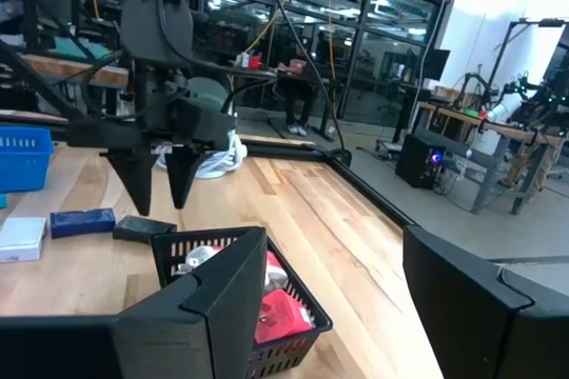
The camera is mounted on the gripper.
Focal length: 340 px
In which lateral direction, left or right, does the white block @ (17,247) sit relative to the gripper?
left

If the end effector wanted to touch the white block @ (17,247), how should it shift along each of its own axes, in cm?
29 cm to the left, then 11 cm down, then 19 cm forward

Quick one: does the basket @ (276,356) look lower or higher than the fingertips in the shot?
lower

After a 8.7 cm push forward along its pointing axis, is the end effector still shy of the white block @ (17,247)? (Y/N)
Y

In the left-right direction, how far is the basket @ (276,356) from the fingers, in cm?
4 cm to the left

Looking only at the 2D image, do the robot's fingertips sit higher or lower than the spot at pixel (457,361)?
higher

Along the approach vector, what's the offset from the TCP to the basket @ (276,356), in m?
0.10 m

